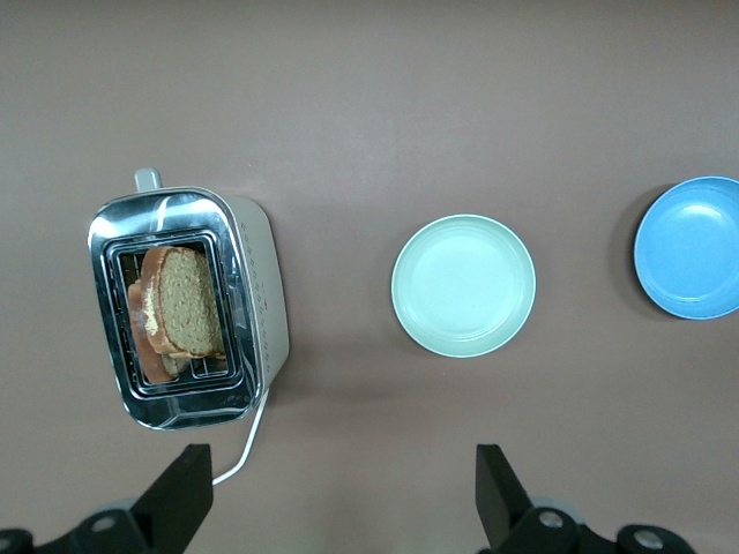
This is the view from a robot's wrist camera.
Input: What sign is the toaster's horizontal offset from centre if leftward counts as positive, positive or negative?
(A) negative (B) positive
Output: (B)
Input: Moving sideways, through which edge could the toaster leave the frame only after the longer trip: left or right?
(A) left (B) right
Output: (B)
